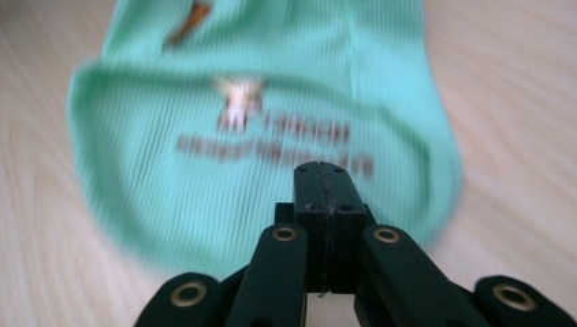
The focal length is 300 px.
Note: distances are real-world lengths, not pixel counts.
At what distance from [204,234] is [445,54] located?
16.3 cm

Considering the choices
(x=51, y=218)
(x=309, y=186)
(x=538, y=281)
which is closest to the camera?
(x=309, y=186)

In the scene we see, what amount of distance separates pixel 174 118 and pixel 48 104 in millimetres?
78

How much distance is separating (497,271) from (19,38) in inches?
11.92

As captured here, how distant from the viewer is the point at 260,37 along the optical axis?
0.601ft

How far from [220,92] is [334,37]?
77 millimetres

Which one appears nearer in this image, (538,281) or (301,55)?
(538,281)

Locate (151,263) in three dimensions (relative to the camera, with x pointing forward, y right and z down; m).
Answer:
(0.127, -0.059, 0.043)

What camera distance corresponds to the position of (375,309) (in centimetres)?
6.2

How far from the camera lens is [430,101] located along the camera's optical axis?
156 mm

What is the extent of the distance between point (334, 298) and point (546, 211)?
3.95 inches

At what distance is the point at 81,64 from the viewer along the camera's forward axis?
18.3cm

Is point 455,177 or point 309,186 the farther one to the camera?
point 455,177

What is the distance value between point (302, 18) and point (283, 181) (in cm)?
11.2

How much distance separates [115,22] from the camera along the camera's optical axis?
19.3 centimetres

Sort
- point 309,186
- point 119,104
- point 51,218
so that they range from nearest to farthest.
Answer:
point 309,186 < point 51,218 < point 119,104

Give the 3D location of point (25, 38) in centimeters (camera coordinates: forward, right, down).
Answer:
(19.8, -17.6, -8.3)

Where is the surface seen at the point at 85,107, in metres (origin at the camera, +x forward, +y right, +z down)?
(0.164, -0.113, -0.031)

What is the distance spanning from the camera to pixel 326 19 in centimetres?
18.8

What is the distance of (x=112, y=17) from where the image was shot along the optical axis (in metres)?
0.198

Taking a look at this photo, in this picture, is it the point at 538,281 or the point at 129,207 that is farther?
the point at 129,207

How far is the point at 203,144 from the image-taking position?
152 millimetres

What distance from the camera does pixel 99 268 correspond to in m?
0.127
